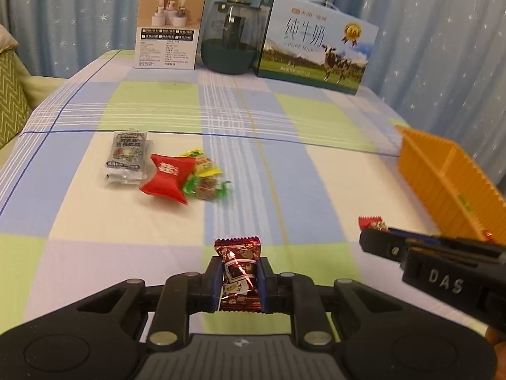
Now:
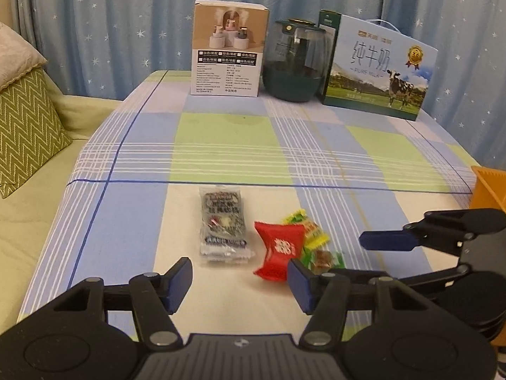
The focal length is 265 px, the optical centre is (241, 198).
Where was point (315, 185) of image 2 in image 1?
[222, 134]
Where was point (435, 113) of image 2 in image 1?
[383, 93]
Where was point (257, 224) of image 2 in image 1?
[153, 155]
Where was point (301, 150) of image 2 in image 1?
[218, 108]
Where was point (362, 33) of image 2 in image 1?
[295, 10]
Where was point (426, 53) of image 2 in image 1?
[365, 30]
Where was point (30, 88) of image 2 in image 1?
[1, 68]
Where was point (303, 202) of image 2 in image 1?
[206, 146]
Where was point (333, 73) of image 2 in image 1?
[266, 47]
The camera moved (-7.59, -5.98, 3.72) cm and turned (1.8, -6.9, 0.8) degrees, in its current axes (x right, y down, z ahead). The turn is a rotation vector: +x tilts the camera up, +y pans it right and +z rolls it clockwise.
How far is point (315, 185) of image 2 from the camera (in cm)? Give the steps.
Same point in image 1: (222, 134)
Lens distortion: small
Without the rotation = (222, 134) rotated by (-1.8, 6.9, -0.8) degrees = (253, 143)
Parallax in x = 253 - 315 = -62 px
Pixels from centre = 253 - 241 = 12 px
Depth = (focal length * move right - pixels from centre * move ahead) / parallax = (265 * (-7.59) - 12 * 3.72) / (-62) = (-2011.35 - 44.64) / (-62) = -2055.99 / (-62) = 33.2 cm
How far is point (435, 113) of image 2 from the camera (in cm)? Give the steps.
Same point in image 1: (383, 93)
Lens distortion: too large to triangulate
Estimated depth ~ 68.3 cm
